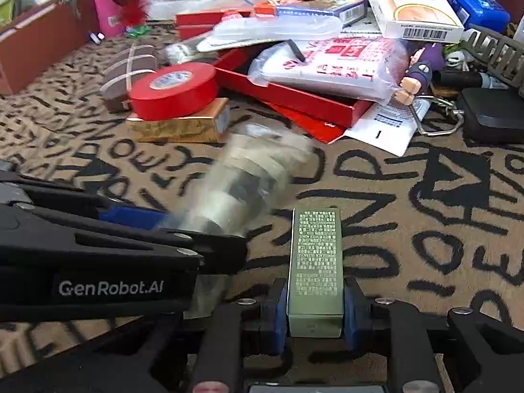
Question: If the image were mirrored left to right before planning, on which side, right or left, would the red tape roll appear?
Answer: right

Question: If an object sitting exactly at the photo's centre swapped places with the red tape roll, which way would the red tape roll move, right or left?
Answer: right

